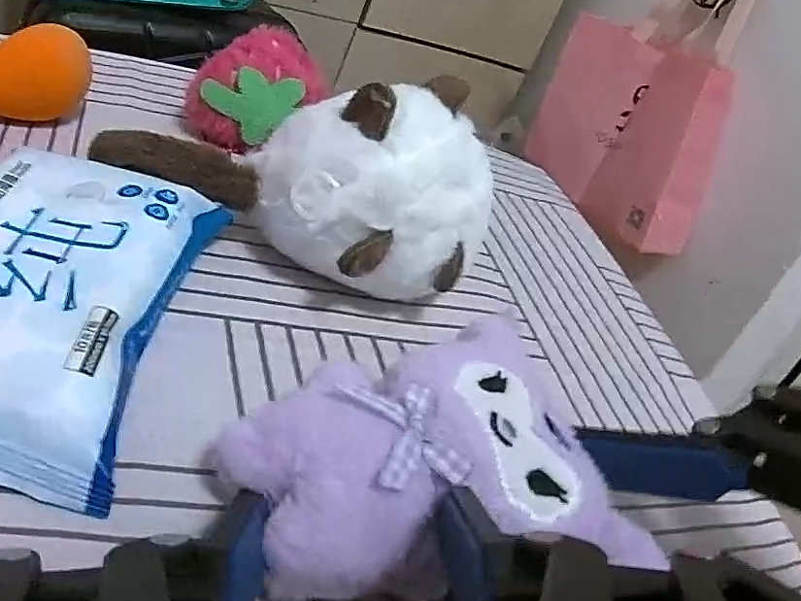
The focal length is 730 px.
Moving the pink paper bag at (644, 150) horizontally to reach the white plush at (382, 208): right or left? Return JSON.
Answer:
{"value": "left"}
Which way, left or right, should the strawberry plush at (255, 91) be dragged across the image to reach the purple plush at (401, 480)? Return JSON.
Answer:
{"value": "right"}
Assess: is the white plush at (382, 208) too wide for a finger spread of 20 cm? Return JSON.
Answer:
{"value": false}
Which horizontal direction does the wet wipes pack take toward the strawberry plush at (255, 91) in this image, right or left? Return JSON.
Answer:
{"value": "right"}
